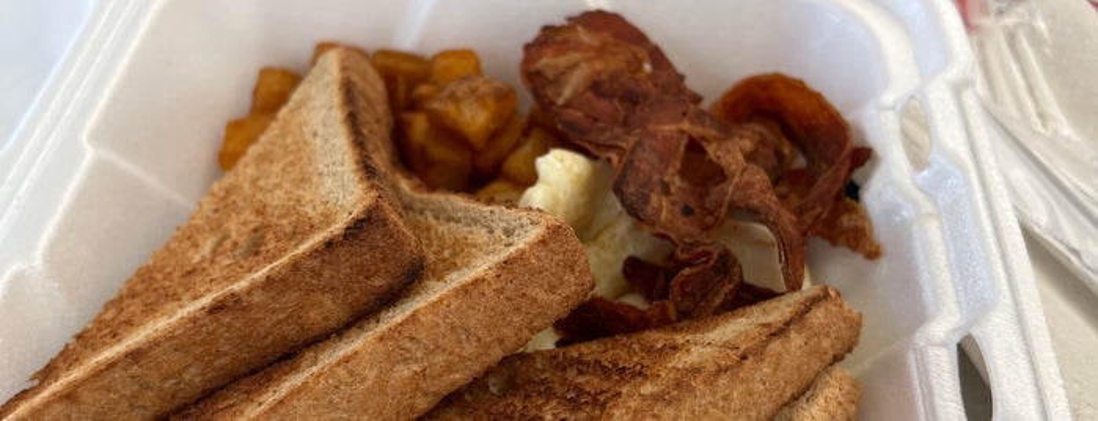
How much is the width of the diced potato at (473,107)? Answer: around 2.1 centimetres
